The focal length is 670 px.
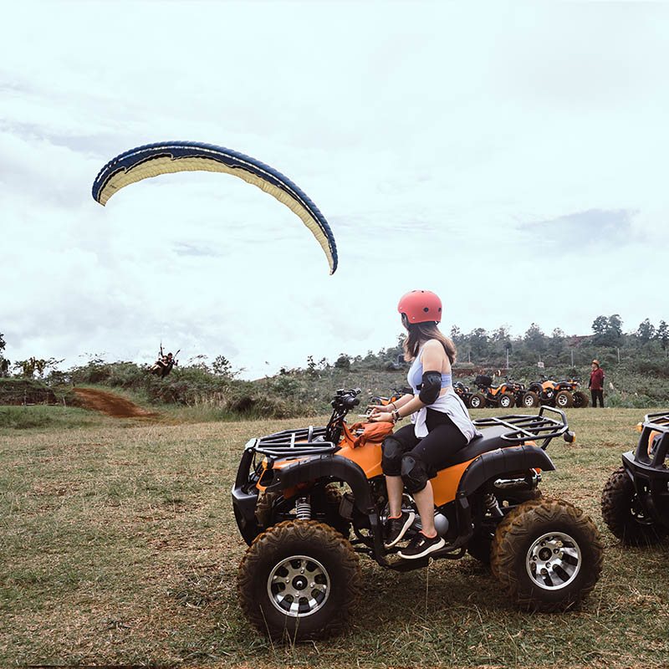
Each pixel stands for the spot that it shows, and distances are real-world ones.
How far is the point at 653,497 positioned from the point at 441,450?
216 centimetres

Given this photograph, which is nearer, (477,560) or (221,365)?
(477,560)

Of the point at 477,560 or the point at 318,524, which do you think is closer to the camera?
the point at 318,524

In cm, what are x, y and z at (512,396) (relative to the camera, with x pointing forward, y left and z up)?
(2234, -588, -206)

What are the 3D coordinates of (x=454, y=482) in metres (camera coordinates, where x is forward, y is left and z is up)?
(4.54, -0.81, -0.99)

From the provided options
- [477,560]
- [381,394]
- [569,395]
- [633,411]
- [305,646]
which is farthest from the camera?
[381,394]

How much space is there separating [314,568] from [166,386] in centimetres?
2192

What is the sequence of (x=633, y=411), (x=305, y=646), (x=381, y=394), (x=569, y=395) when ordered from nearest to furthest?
(x=305, y=646), (x=633, y=411), (x=569, y=395), (x=381, y=394)

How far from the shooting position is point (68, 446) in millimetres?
12406

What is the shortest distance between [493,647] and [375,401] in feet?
6.16

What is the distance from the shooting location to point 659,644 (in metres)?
4.01

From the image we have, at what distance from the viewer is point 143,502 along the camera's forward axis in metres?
8.05

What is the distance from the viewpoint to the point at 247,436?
13.4 meters

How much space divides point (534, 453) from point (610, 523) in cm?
185

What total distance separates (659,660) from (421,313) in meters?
2.50

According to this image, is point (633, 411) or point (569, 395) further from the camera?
point (569, 395)

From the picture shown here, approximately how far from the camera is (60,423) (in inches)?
741

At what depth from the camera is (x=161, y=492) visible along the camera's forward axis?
8.46 metres

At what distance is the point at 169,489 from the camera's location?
28.3 ft

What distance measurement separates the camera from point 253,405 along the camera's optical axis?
66.3 ft

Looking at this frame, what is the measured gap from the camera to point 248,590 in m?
4.18

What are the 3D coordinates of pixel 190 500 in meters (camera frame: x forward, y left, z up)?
(8.09, 1.73, -1.99)

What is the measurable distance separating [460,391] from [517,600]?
15882mm
